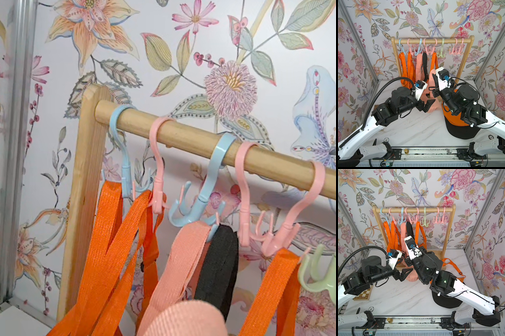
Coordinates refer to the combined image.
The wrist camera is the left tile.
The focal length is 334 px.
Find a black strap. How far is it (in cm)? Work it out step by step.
Location: (220, 263)
Edge pixels: (201, 266), (236, 275)
Apparent span = √((236 − 201)² + (275 − 266)²) = 36 px
Actual span ≈ 4.4 cm
Depth = focal length × actual span / apparent span = 334 × 4.4 / 36 = 40.8 cm
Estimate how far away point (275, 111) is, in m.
0.584
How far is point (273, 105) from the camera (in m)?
0.584
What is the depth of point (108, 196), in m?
0.453
